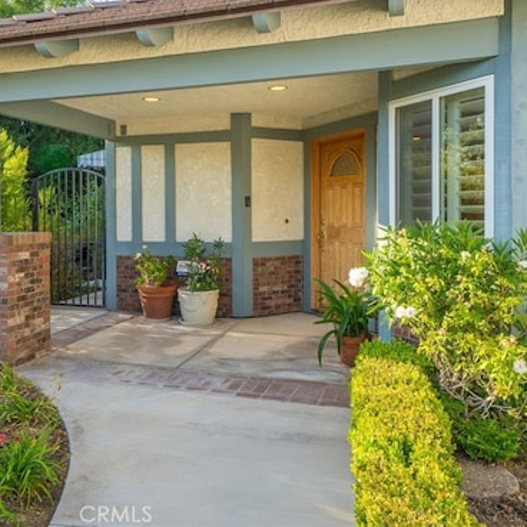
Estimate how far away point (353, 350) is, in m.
4.812
